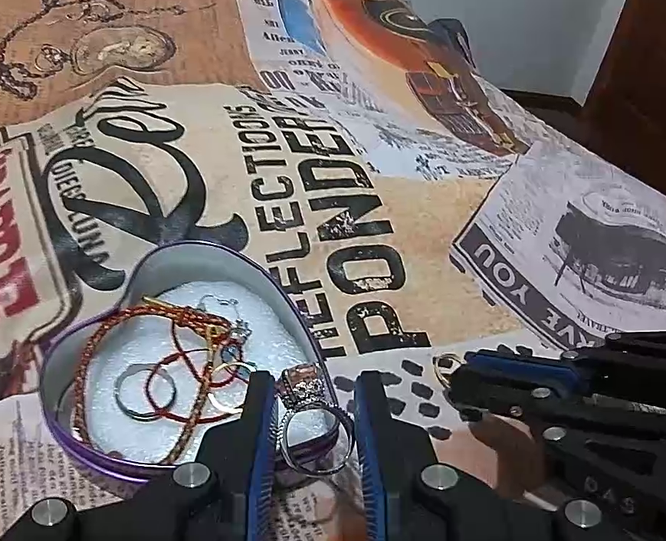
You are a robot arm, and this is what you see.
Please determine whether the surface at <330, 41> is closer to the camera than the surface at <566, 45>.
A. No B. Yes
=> B
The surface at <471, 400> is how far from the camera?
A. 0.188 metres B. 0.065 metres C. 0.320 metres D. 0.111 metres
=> A
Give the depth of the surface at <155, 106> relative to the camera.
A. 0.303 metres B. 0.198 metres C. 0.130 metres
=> A
